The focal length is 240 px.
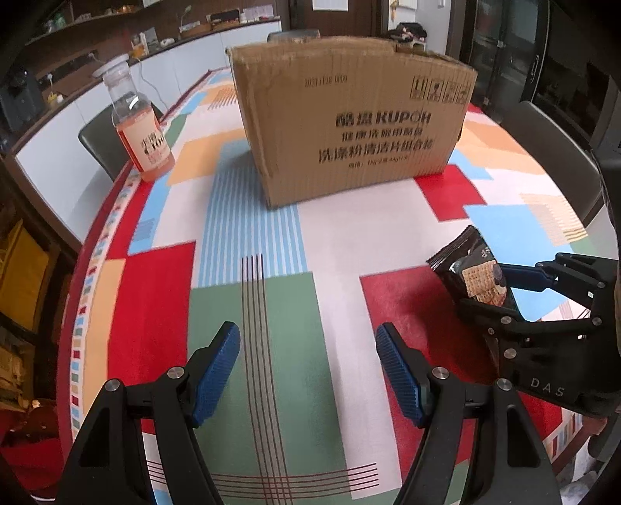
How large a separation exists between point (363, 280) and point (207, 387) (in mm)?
149

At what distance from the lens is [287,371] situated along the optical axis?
6.28 inches

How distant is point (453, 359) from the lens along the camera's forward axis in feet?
0.501

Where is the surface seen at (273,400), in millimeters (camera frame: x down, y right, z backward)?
(97, -25, -149)

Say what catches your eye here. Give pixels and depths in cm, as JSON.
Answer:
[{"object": "cardboard box", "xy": [349, 117], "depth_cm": 16.8}, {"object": "desk", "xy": [349, 241], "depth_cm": 21.5}, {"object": "bottle", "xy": [142, 136], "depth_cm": 23.6}]

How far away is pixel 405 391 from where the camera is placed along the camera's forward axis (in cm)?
7.8

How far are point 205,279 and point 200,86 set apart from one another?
0.805m

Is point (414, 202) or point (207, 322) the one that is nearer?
point (207, 322)

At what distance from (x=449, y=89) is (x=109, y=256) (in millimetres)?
422

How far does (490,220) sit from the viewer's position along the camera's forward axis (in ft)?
0.736

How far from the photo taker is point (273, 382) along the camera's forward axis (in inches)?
6.13

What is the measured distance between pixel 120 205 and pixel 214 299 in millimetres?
249

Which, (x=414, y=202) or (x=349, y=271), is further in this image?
(x=414, y=202)

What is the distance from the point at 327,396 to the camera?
149mm

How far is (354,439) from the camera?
13.0cm

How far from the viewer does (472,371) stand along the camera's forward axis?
0.145m

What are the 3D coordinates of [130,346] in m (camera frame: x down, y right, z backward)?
(0.077, -0.166, -0.167)

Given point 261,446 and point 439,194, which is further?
point 439,194
